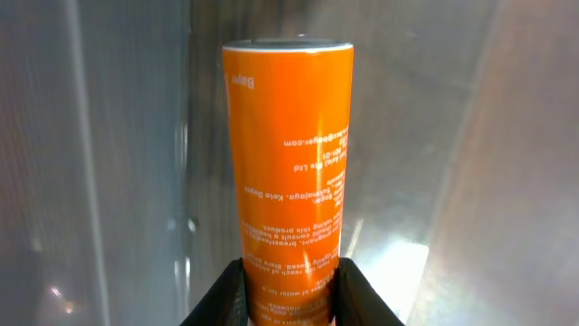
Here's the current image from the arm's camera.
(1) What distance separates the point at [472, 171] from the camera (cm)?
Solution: about 14.4 cm
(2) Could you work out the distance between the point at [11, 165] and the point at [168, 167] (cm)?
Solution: about 6.1 cm
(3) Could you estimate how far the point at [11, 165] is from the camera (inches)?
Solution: about 5.0 in
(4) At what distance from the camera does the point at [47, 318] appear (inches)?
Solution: about 6.1 in
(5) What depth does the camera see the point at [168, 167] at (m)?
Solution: about 0.131 m
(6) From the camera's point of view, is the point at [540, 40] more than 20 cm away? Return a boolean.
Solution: false
